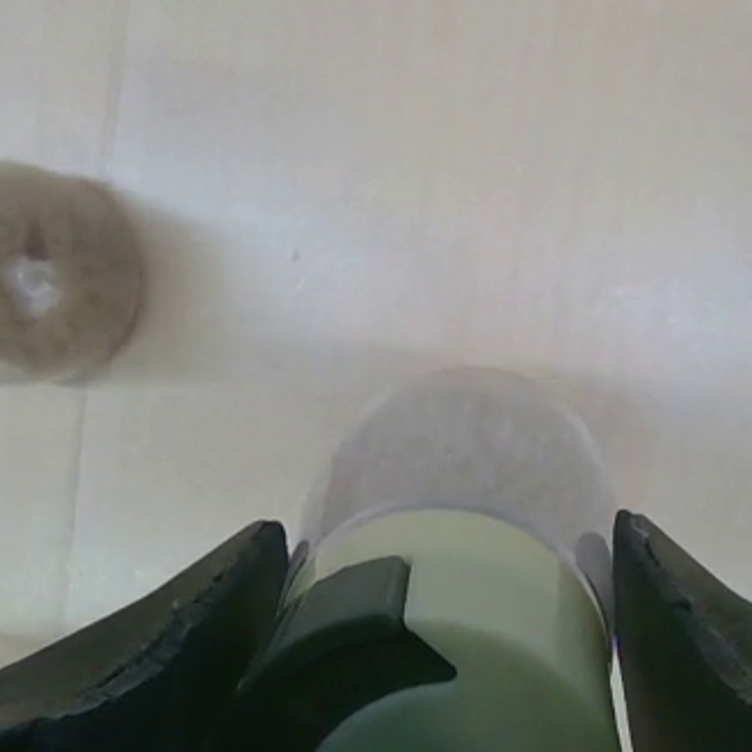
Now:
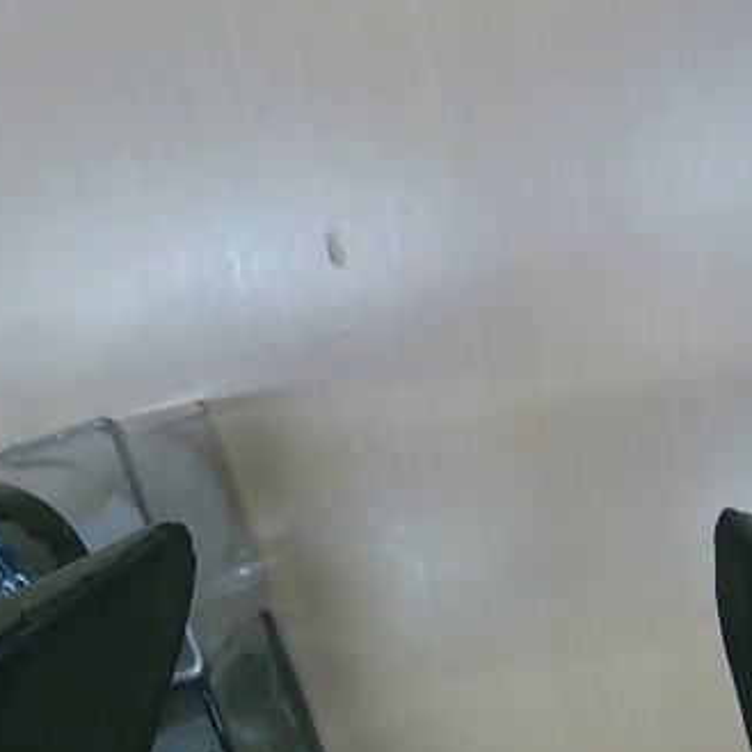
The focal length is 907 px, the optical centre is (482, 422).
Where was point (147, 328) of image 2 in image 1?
hidden
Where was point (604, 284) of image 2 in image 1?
out of view
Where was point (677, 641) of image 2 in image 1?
out of view
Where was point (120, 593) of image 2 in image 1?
on the gripper
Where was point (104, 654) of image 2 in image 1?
on the gripper
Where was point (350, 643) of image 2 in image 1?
out of view
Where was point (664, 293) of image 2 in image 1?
out of view
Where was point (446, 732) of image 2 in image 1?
out of view
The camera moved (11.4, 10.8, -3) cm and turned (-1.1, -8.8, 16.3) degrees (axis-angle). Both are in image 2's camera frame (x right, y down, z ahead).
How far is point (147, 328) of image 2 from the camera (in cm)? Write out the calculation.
Same point in image 1: hidden, so can't triangulate
Depth by eye ≈ 31.3 cm
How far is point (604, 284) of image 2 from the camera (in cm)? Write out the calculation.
Same point in image 1: out of view, so can't triangulate
Depth by eye ≈ 29.3 cm
